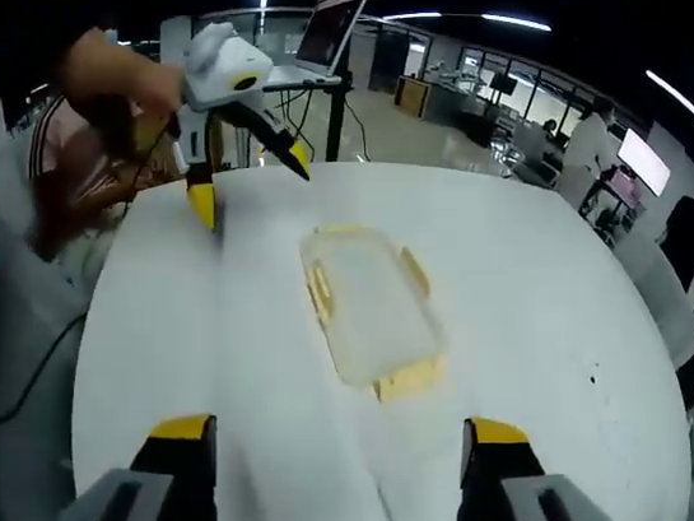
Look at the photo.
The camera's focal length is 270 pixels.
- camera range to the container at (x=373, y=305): 25.8 centimeters
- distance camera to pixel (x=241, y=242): 29.5 centimeters
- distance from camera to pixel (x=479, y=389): 20.6 centimeters
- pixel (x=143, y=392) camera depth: 15.5 centimeters
